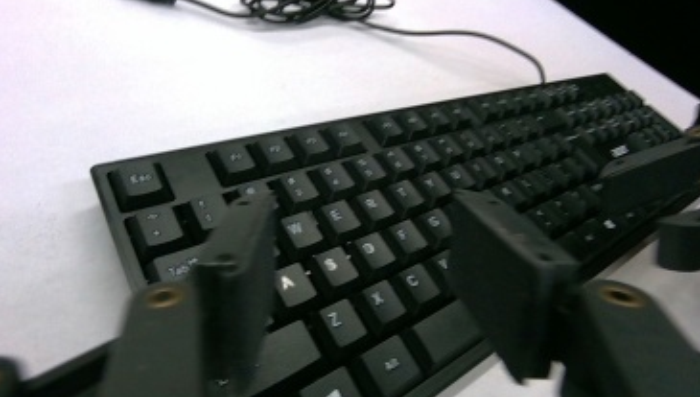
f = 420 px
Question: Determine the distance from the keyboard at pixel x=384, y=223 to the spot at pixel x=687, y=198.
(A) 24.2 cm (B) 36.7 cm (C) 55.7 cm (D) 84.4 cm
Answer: A

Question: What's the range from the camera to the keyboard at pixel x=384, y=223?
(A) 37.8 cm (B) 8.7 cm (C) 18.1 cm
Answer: C

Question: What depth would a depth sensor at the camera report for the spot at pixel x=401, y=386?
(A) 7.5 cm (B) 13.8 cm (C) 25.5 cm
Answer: B

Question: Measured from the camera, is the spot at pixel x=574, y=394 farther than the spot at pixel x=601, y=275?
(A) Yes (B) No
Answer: B

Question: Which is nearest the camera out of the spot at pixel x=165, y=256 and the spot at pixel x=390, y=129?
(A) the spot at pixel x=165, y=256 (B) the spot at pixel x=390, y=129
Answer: A

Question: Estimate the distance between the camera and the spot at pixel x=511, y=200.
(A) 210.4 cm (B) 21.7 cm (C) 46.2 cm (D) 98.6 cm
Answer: B

